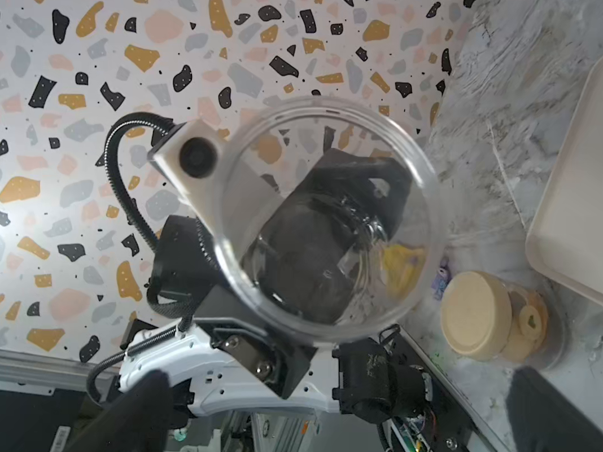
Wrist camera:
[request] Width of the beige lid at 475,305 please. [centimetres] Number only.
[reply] 7.6
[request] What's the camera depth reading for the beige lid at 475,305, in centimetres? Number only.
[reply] 38.7
